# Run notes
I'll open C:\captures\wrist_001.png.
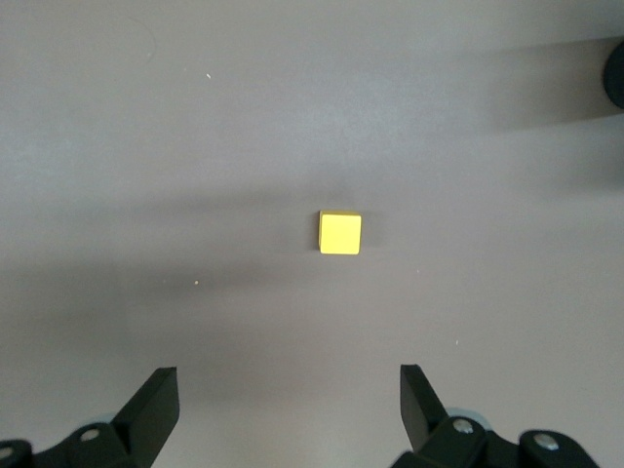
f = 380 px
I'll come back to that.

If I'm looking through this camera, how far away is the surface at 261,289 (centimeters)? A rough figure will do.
53 cm.

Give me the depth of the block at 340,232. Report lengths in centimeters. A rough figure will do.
48 cm.

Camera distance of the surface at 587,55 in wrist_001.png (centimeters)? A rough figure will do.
48 cm.

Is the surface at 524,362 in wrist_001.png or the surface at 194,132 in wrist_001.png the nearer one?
The surface at 194,132 in wrist_001.png.

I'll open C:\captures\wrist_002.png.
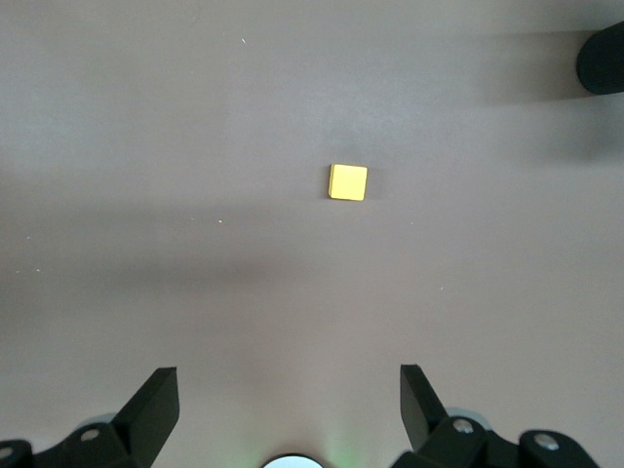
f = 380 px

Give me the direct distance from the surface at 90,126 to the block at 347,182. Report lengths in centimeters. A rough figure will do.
40 cm.

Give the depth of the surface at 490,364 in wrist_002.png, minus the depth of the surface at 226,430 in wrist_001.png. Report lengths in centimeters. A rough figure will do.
10 cm.

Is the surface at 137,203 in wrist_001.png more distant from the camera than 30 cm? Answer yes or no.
Yes.

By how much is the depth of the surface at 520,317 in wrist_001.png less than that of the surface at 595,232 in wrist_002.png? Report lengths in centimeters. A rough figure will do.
8 cm.

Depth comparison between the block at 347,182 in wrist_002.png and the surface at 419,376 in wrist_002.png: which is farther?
The block at 347,182 in wrist_002.png.

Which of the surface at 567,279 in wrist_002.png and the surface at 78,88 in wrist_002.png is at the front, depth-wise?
The surface at 78,88 in wrist_002.png.

